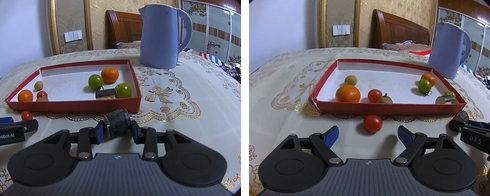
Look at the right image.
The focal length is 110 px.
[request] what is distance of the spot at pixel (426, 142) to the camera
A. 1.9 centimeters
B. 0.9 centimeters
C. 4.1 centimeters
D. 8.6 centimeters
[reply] D
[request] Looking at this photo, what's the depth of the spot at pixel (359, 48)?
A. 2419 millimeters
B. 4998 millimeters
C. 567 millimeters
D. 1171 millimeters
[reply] C
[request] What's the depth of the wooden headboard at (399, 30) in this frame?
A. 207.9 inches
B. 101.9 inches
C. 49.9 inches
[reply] C
